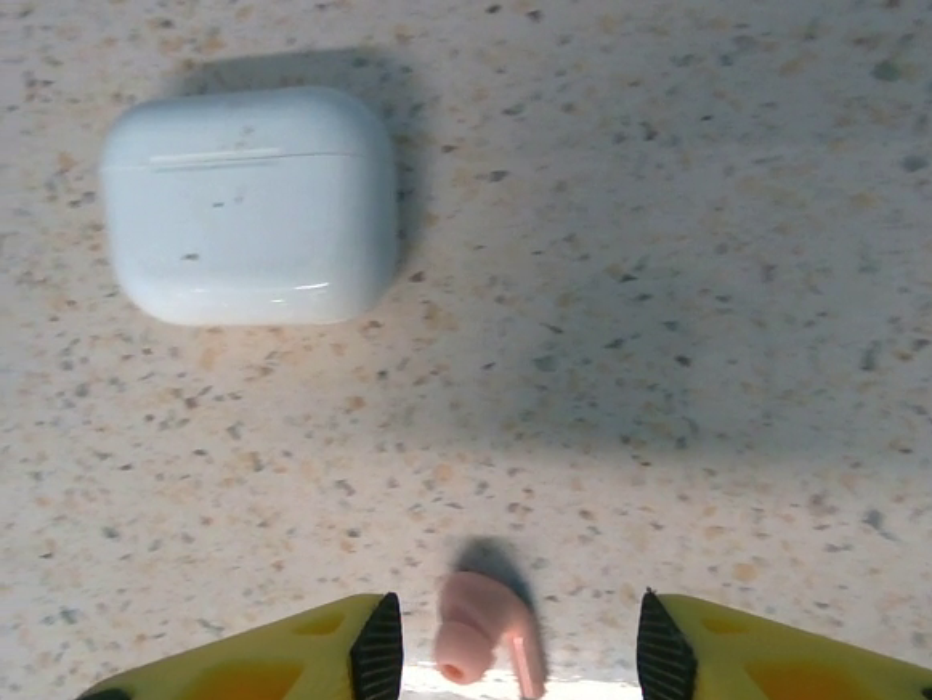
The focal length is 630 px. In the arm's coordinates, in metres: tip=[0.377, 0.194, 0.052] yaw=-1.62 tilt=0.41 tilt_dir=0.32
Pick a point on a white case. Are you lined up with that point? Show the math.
White case: at (252, 201)
Spot straight below the gripper: (547, 538)
Error right in the picture: about -0.051 m
Error up in the picture: about 0.069 m
Picture right, in the arm's axes = (cos(yaw), sin(yaw)) = (cos(-1.62), sin(-1.62)) = (-0.049, -0.999)
Picture up, in the arm's axes = (-sin(yaw), cos(yaw)) = (0.999, -0.049)
Move = error right * picture right + error up * picture up = -0.051 * (-0.049, -0.999) + 0.069 * (0.999, -0.049) = (0.071, 0.048) m
Goal = tip + move = (0.377, 0.194) + (0.071, 0.048) = (0.448, 0.242) m
Length of the move = sqrt(0.071^2 + 0.048^2) = 0.086 m
Lined up (within 0.02 m)? 0.086 >= 0.02, so no
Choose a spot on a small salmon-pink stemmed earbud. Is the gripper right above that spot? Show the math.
Small salmon-pink stemmed earbud: at (483, 614)
Spot straight below the gripper: (547, 538)
Error right in the picture: about -0.012 m
Error up in the picture: about -0.015 m
Picture right, in the arm's axes = (cos(yaw), sin(yaw)) = (cos(-1.62), sin(-1.62)) = (-0.049, -0.999)
Picture up, in the arm's axes = (-sin(yaw), cos(yaw)) = (0.999, -0.049)
Move = error right * picture right + error up * picture up = -0.012 * (-0.049, -0.999) + (-0.015) * (0.999, -0.049) = (-0.014, 0.013) m
Goal = tip + move = (0.377, 0.194) + (-0.014, 0.013) = (0.363, 0.207) m
Length of the move = sqrt((-0.014)^2 + 0.013^2) = 0.019 m
Lined up (within 0.02 m)? 0.019 < 0.02, so yes
